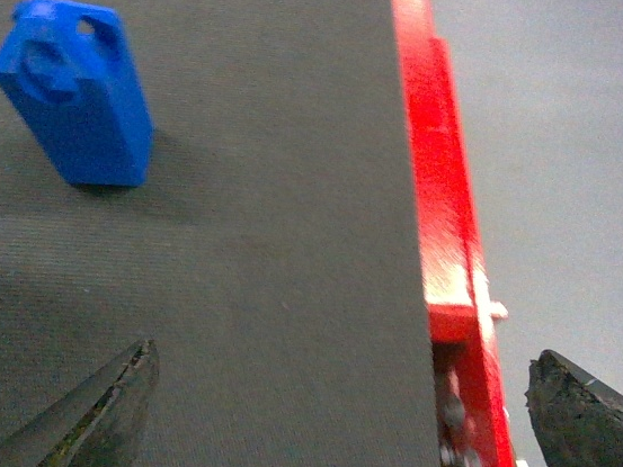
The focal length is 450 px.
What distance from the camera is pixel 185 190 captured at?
26.1cm

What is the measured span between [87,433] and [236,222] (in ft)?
0.621

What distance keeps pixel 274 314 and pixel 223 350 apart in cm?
3.2

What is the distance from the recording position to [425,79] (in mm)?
342

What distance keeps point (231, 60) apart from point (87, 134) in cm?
13.5

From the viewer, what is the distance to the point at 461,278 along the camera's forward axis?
0.853ft

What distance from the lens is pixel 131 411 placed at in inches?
3.24

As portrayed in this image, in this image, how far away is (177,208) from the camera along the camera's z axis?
25.5 centimetres

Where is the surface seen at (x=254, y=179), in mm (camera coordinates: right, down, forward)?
(-34, -32, 270)

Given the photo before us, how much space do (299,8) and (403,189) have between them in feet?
0.570

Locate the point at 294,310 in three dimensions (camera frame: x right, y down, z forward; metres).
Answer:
(-0.009, 0.041, 0.235)

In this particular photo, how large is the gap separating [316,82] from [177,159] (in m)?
0.111

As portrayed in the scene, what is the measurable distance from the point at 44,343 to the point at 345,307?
0.152 m

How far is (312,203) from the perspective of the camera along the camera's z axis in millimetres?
267

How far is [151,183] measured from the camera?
26.0 cm

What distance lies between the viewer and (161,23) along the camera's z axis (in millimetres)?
324

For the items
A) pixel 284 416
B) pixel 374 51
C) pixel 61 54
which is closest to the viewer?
pixel 61 54

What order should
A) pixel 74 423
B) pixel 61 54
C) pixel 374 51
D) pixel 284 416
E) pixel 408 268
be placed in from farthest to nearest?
pixel 374 51
pixel 408 268
pixel 284 416
pixel 61 54
pixel 74 423

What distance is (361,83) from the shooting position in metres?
0.318

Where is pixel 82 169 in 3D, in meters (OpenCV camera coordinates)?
(-0.121, -0.034, 0.236)

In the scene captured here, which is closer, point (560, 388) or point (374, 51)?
point (560, 388)

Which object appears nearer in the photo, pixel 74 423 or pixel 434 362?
pixel 74 423

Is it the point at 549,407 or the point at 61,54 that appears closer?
the point at 549,407
